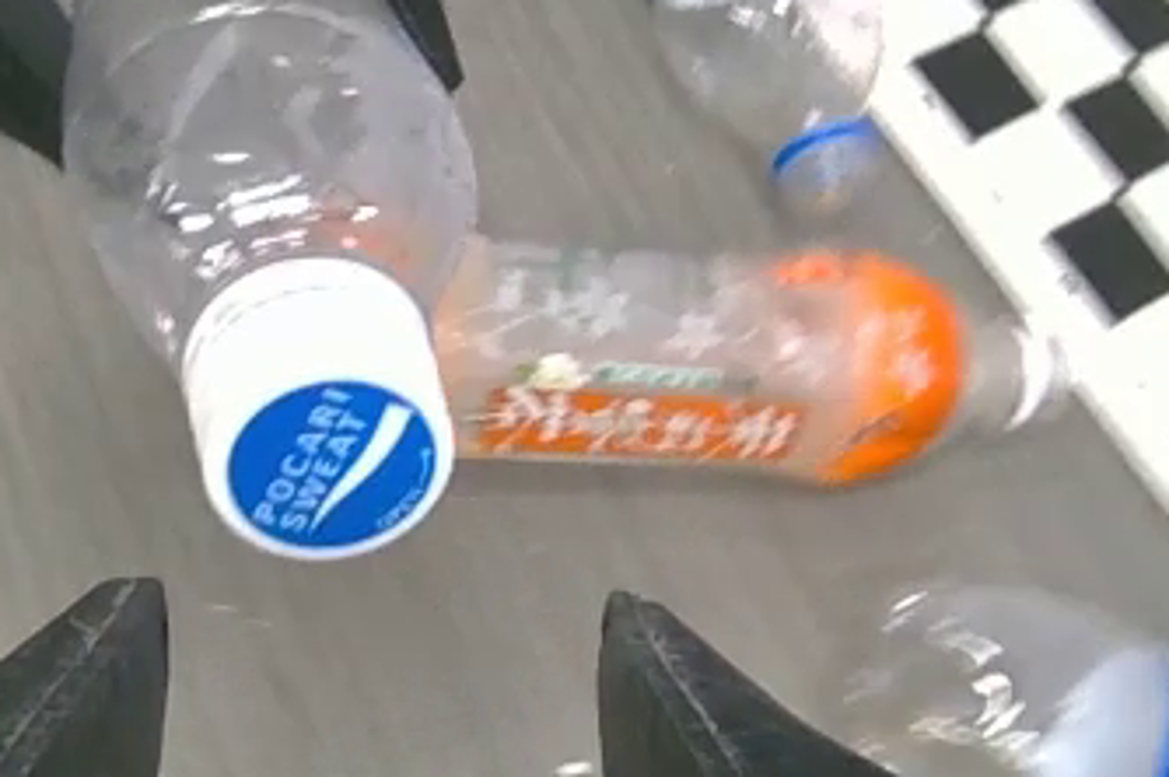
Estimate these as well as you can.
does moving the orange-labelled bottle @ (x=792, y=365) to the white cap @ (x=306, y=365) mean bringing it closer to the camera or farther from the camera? Closer.
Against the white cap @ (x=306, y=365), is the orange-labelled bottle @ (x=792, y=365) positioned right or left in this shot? Right.
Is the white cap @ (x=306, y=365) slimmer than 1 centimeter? No.
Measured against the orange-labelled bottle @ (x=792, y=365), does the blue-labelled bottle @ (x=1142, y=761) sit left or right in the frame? Right.
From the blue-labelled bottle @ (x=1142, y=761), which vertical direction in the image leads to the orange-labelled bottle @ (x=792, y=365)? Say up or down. Up.
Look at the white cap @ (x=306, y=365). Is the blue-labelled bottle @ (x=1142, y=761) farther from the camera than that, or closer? Farther.
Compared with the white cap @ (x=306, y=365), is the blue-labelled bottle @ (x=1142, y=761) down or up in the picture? Down.
